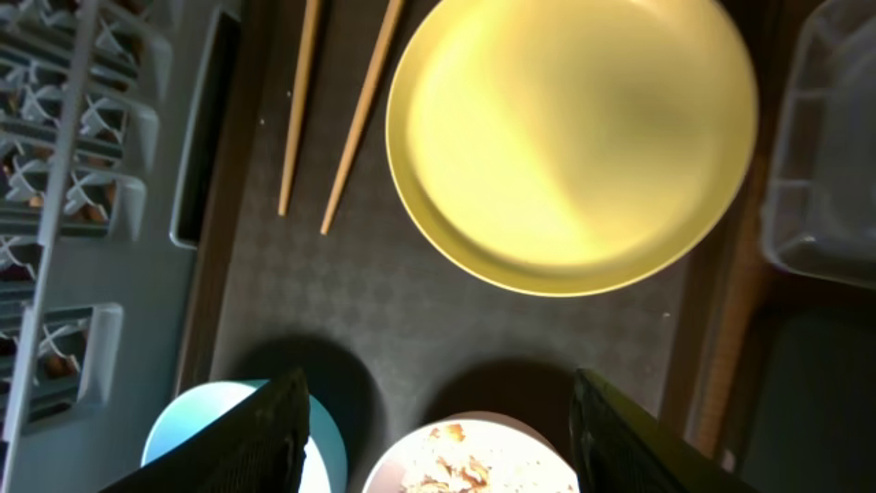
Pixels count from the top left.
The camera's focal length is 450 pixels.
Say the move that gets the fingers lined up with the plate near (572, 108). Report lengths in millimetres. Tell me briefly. The offset is 76mm to the right and 37mm up.
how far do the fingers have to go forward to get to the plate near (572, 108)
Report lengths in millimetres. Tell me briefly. I'd say 185mm.
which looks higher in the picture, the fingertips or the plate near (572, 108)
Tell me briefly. The plate near (572, 108) is higher in the picture.
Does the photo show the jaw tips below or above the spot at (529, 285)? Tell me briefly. The jaw tips appear below the spot at (529, 285) in the photo.
